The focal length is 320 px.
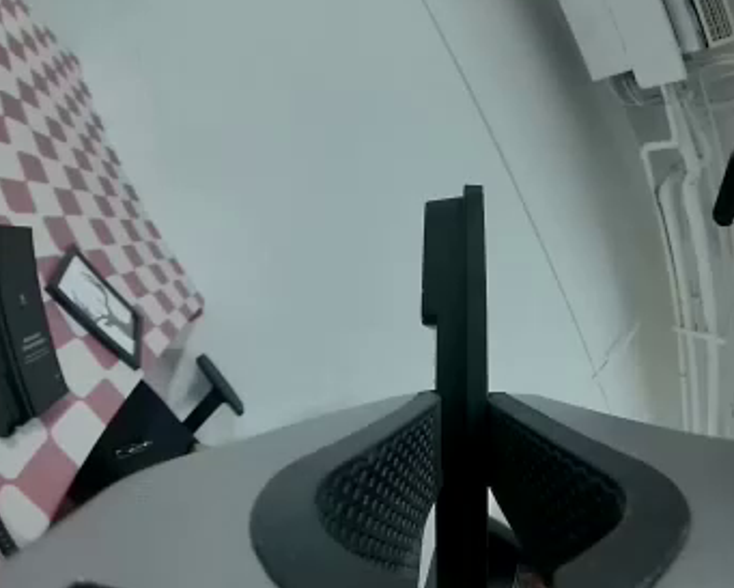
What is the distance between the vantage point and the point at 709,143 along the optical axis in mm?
961

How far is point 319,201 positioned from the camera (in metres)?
1.172

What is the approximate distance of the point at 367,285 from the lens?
1.282m

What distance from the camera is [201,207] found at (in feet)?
3.543

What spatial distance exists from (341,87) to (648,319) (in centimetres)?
264.7

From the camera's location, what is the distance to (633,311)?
1.853 metres

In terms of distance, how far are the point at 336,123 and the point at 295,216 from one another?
37.4 cm

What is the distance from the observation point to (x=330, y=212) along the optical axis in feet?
3.902

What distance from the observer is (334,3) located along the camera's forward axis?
1.007 meters

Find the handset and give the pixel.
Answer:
(7, 330)

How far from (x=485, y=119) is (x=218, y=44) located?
3.753 ft

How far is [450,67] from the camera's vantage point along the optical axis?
1.178 meters

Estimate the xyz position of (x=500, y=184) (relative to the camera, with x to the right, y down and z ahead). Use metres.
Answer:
(0.606, -0.505, 1.353)

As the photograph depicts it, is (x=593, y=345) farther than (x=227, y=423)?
Yes

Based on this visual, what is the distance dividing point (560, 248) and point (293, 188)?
4.494ft

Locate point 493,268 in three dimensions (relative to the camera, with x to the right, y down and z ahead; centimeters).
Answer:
(58.4, -11.0, 143.1)

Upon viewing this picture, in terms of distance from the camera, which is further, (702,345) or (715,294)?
(702,345)

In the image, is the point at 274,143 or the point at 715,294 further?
the point at 715,294
